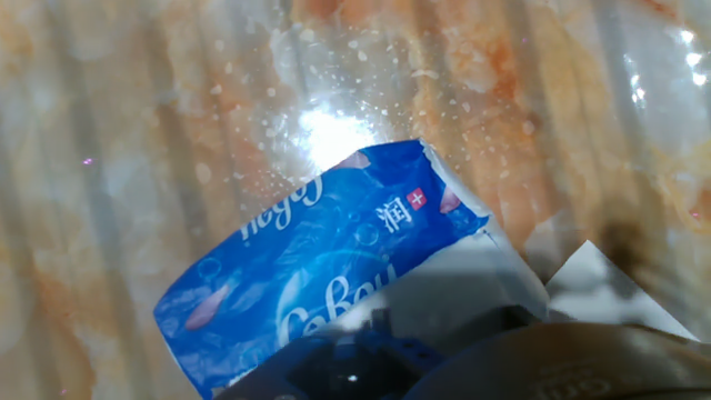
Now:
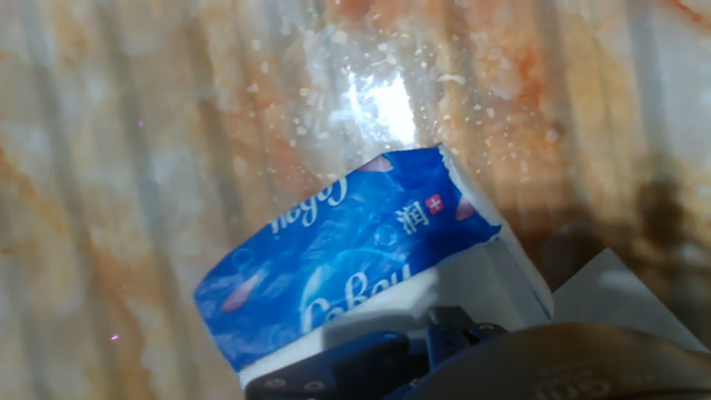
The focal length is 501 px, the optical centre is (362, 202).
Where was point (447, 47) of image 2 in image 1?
[418, 42]
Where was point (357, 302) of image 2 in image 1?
[339, 309]
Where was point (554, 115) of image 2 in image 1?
[530, 106]
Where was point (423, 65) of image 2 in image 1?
[395, 61]
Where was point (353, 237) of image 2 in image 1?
[332, 238]
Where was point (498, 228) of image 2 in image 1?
[485, 219]
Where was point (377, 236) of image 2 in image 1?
[357, 236]
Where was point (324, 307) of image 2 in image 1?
[303, 317]
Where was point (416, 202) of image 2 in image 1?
[397, 198]
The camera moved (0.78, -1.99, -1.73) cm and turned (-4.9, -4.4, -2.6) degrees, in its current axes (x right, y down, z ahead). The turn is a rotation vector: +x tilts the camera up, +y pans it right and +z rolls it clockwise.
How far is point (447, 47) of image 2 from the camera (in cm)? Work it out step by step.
In image 1: (418, 42)
Lens distortion: small
Without the rotation = (418, 42) rotated by (4.9, 4.4, 2.6) degrees = (468, -5)
Shift in y = -5 - 47 = -52 px
Pixels from centre = -5 - 202 = -207 px
Depth = (focal length * move down - pixels from centre * move ahead) / shift = (501 * (-1.99) - (-207) * (-1.73)) / (-52) = (-996.99 - 358.11) / (-52) = -1355.1 / (-52) = 26.1 cm
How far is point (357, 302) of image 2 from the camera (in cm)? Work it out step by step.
In image 1: (339, 309)
Lens distortion: small
Without the rotation = (339, 309) rotated by (4.9, 4.4, 2.6) degrees = (374, 265)
Shift in y = 265 - 302 = -37 px
Pixels from centre = 265 - 202 = 63 px
Depth = (focal length * move down - pixels from centre * move ahead) / shift = (501 * (-1.99) - 63 * (-1.73)) / (-37) = (-996.99 - (-108.99)) / (-37) = -888 / (-37) = 24.0 cm
